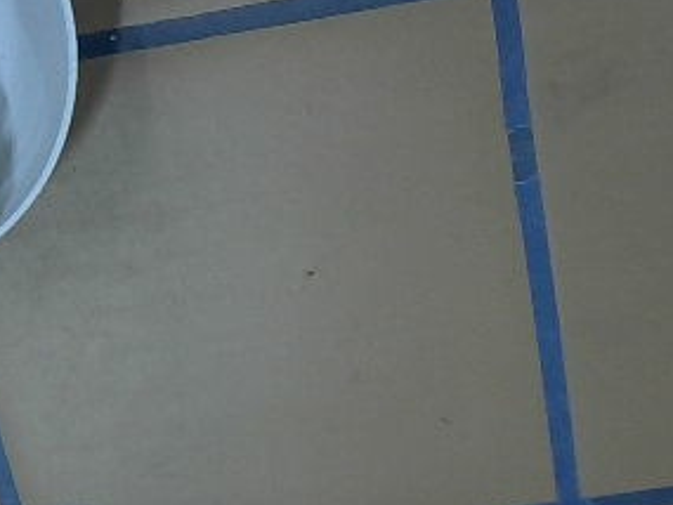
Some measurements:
depth reading for point column 350, row 74 - 42 centimeters
range to point column 438, row 119 - 43 centimeters
sensor-to-point column 69, row 442 distance - 49 centimeters
point column 218, row 451 depth - 49 centimeters
distance from camera to point column 456, row 477 - 49 centimeters
